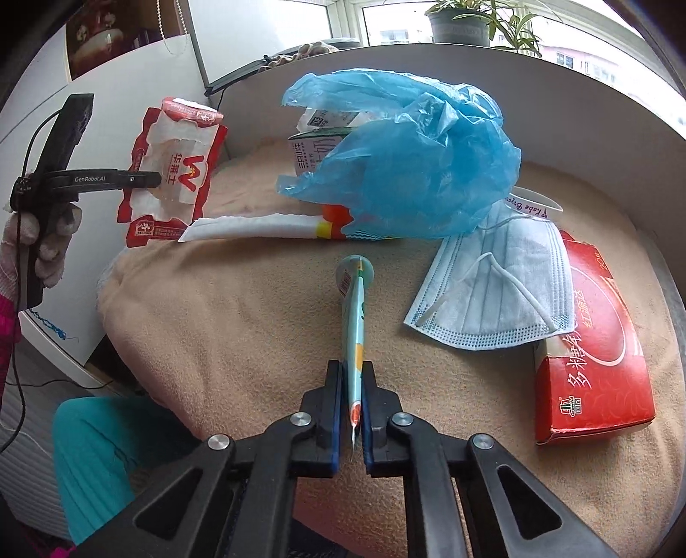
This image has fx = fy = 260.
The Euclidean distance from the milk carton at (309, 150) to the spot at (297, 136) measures 0.021 m.
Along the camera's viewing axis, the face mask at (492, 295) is 0.134 m out.
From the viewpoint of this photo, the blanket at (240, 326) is 0.162 m away.
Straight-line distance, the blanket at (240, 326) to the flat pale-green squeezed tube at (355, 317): 0.082 m.
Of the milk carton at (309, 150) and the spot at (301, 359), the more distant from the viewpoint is the milk carton at (309, 150).
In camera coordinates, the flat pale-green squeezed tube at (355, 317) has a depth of 0.127 m.
